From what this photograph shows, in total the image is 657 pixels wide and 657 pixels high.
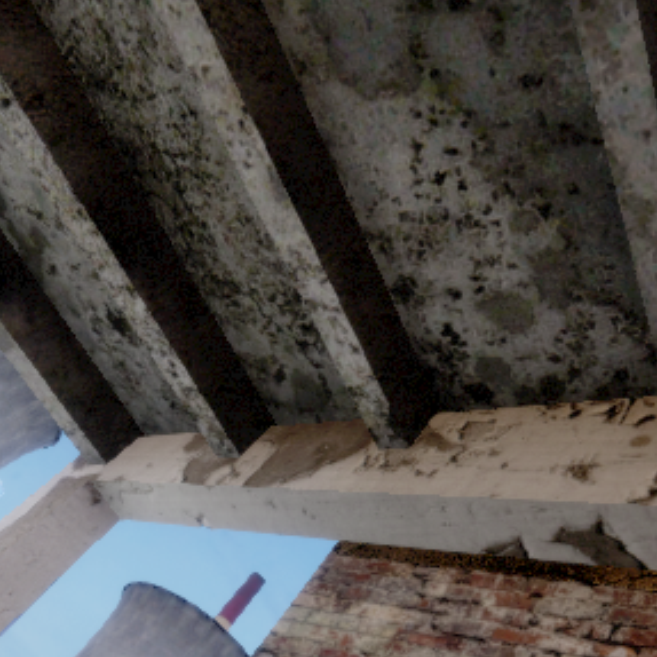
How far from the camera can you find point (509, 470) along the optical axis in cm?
259

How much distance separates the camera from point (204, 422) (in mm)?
3655

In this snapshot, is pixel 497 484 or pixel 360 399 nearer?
pixel 497 484

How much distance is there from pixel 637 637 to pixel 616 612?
0.16 meters

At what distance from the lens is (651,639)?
8.23 feet

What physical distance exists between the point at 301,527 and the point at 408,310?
1.12 meters

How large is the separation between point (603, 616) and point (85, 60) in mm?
3019

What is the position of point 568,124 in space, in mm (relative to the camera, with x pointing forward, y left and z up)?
(2336, -776, 637)

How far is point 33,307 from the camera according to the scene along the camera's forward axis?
164 inches

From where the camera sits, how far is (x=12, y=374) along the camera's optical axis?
3388 inches

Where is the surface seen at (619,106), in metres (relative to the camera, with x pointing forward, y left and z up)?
(1.96, -0.79, 0.59)

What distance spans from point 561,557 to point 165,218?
7.31 ft

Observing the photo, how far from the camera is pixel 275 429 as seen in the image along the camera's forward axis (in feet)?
12.4

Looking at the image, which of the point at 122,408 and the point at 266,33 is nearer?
the point at 266,33

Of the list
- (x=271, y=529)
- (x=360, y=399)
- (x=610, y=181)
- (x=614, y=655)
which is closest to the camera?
(x=610, y=181)

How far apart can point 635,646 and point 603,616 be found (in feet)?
0.67

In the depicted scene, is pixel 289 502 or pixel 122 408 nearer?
pixel 289 502

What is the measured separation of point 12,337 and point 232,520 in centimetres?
147

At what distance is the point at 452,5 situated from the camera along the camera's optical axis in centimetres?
236

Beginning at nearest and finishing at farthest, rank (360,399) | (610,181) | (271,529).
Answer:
(610,181) < (360,399) < (271,529)

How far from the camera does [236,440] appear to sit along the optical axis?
3.66 metres

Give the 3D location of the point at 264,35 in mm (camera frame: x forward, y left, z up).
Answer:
(2685, 186, 962)

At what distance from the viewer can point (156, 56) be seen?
3038 mm
